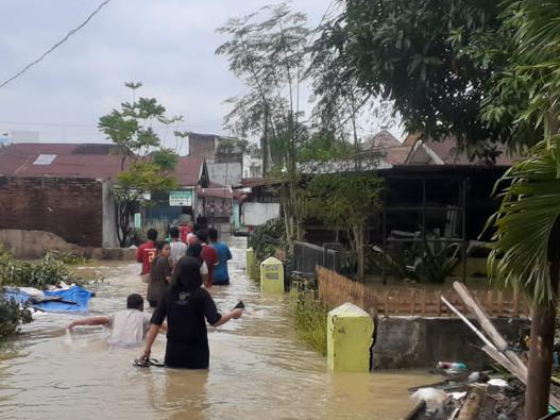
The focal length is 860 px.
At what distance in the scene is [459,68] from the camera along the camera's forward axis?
1455 cm

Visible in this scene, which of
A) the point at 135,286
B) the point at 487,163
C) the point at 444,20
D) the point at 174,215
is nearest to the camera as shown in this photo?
the point at 444,20

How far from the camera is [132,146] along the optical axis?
40.3m

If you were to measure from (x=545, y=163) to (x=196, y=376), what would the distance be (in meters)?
4.92

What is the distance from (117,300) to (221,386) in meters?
8.83

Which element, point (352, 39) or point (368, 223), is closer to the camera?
point (352, 39)

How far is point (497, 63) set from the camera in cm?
1277

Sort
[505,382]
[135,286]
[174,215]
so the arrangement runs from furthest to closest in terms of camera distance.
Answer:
[174,215] → [135,286] → [505,382]

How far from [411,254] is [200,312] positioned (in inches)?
395

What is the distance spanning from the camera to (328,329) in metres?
9.92

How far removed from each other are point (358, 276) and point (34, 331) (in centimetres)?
720

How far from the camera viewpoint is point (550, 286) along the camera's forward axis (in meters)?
5.85

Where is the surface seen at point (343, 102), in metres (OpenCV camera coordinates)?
(1.39, -2.37, 19.51)

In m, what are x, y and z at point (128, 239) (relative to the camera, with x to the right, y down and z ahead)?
(-6.74, 1.32, 37.78)

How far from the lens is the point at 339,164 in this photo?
1977 cm

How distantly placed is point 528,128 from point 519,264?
278 inches

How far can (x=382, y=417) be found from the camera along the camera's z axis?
7720mm

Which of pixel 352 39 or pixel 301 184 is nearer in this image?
pixel 352 39

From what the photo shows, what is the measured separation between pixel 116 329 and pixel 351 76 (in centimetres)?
821

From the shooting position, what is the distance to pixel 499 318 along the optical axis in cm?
1000

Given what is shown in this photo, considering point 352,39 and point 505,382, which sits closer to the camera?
point 505,382

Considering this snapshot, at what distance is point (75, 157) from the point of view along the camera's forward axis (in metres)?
50.1

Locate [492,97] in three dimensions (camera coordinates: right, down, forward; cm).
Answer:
(309, -164, 1314)
